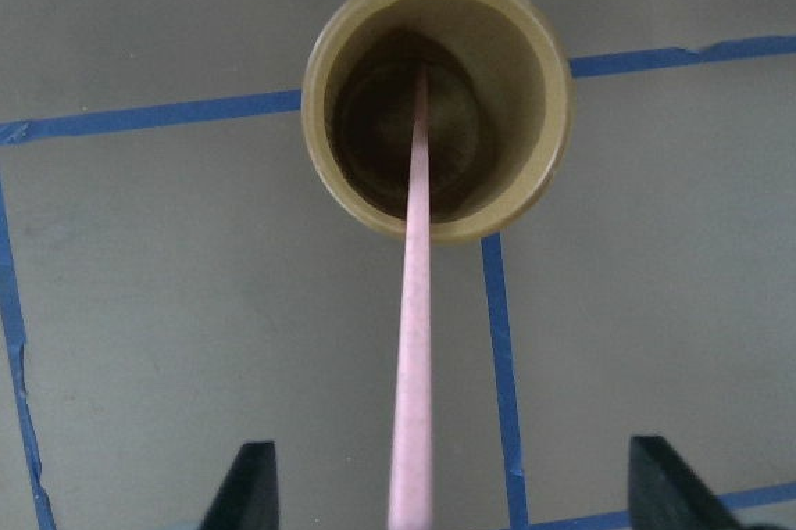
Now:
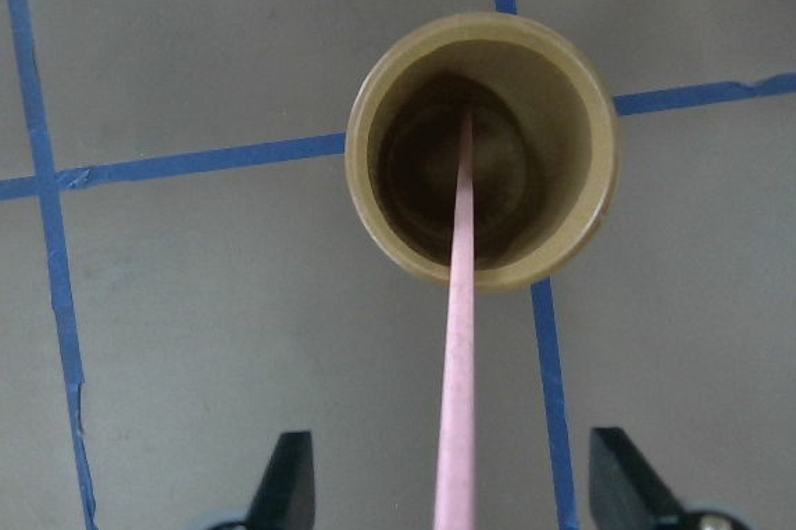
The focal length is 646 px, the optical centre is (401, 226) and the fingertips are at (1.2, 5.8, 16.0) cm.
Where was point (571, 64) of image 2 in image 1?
[527, 20]
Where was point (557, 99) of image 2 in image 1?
[512, 56]
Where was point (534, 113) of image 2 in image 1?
[488, 71]
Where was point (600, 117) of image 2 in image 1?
[555, 73]
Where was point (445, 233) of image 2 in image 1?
[398, 192]
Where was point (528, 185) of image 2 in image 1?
[481, 143]
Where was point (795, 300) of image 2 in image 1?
[731, 258]
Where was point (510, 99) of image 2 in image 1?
[465, 57]
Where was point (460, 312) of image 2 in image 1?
[417, 263]
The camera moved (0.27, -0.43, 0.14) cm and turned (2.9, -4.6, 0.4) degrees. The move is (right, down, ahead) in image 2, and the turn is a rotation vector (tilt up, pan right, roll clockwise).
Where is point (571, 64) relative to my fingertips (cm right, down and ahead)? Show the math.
Same point in image 1: (527, 20)
Lens distortion: small
Without the rotation = (527, 20) rotated by (-2.9, 4.6, -0.4) degrees = (578, 51)
Shift in y = 51 - 64 = -13 px
Pixels from centre = 51 - 226 = -175 px
Depth = (focal length * move down - pixels from centre * move ahead) / shift = (646 * (-0.43) - (-175) * 0.14) / (-13) = (-277.78 - (-24.5)) / (-13) = -253.28 / (-13) = 19.5 cm
Right of the camera = (x - centre x) * depth / focal length = (571 - 401) * 19.5 / 646 = 5.1 cm
Down from the camera = (y - centre y) * depth / focal length = (64 - 226) * 19.5 / 646 = -4.9 cm
From the fingertips = (right, down, depth) - fingertips = (5.1, -4.9, 19.5) - (1.2, 5.8, 16.0) = (3.9, -10.7, 3.5) cm
Would the fingertips close on that exact spot? no
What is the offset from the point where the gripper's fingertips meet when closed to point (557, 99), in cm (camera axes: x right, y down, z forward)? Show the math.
Same point in image 1: (512, 56)
Lens distortion: small
Without the rotation = (512, 56) rotated by (-2.9, 4.6, -0.4) degrees = (563, 87)
Shift in y = 87 - 99 = -12 px
Pixels from centre = 87 - 226 = -139 px
Depth = (focal length * move down - pixels from centre * move ahead) / shift = (646 * (-0.43) - (-139) * 0.14) / (-12) = (-277.78 - (-19.46)) / (-12) = -258.32 / (-12) = 21.5 cm
Right of the camera = (x - centre x) * depth / focal length = (557 - 401) * 21.5 / 646 = 5.2 cm
Down from the camera = (y - centre y) * depth / focal length = (99 - 226) * 21.5 / 646 = -4.2 cm
From the fingertips = (right, down, depth) - fingertips = (5.2, -4.2, 21.5) - (1.2, 5.8, 16.0) = (4.0, -10.0, 5.5) cm
Would the fingertips close on that exact spot? no
